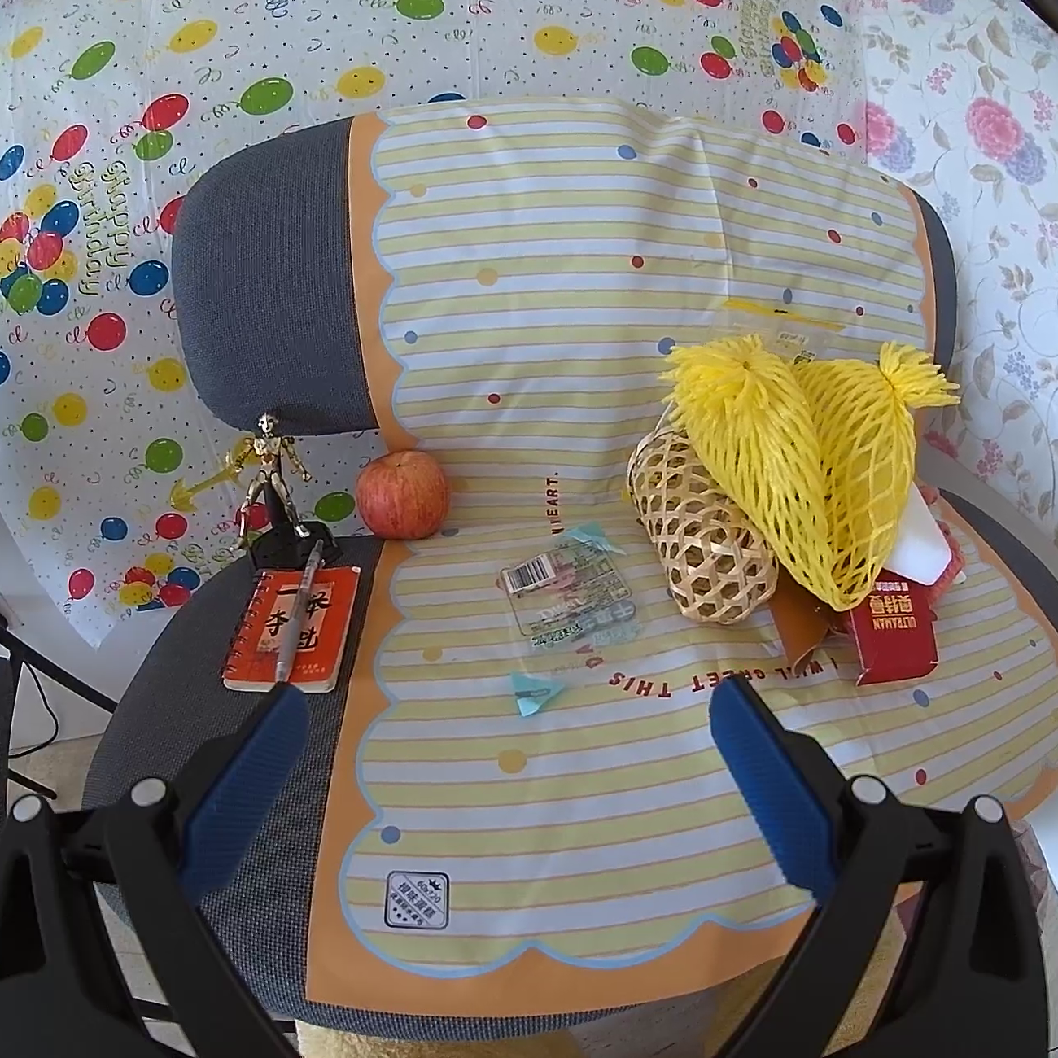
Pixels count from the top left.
Which has the larger depth value, the red notebook near (x=254, y=652) or the apple?
The apple
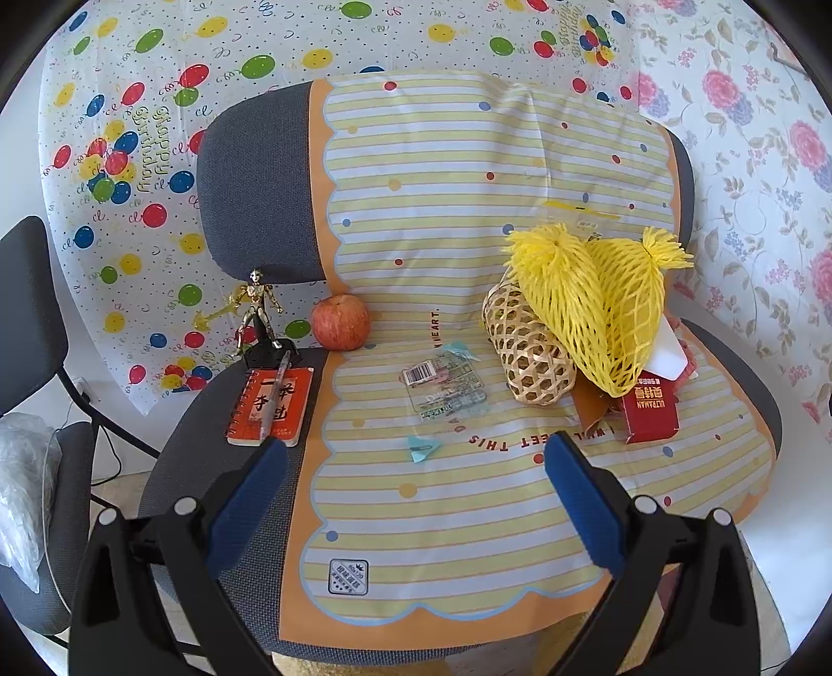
Which has the larger depth value, the red notebook near (x=244, y=428) or the apple?
The apple
